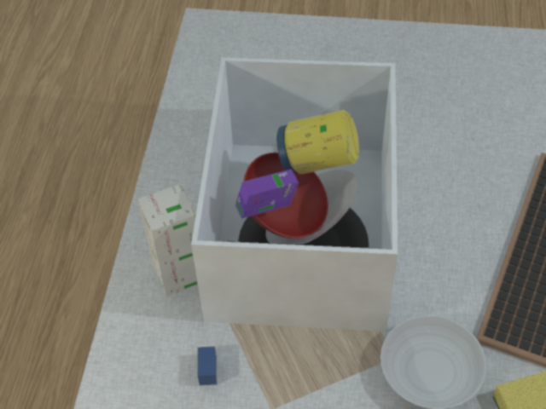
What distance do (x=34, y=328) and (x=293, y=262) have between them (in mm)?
1234

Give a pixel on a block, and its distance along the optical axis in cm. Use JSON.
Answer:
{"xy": [206, 365], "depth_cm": 139.4}

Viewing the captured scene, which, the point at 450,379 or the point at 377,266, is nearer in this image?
the point at 377,266

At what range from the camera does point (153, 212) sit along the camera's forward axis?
1.387 meters

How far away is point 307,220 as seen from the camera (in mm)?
1524

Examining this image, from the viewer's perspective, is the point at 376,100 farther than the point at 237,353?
Yes

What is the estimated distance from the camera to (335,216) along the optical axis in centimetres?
149.6

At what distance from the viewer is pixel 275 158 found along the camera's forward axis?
1.529 metres

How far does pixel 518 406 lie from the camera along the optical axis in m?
1.335

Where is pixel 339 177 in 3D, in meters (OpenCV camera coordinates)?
(0.115, -0.047, 1.564)

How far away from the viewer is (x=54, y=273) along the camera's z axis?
2.449 meters

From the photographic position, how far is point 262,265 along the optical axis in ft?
4.389

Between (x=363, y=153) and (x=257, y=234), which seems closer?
(x=257, y=234)

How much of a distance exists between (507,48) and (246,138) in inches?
23.70

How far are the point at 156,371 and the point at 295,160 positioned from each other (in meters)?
0.405

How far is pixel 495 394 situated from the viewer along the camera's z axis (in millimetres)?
1369

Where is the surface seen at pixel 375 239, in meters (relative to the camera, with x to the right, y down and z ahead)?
(0.181, 0.061, 1.574)

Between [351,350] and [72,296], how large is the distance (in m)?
1.168
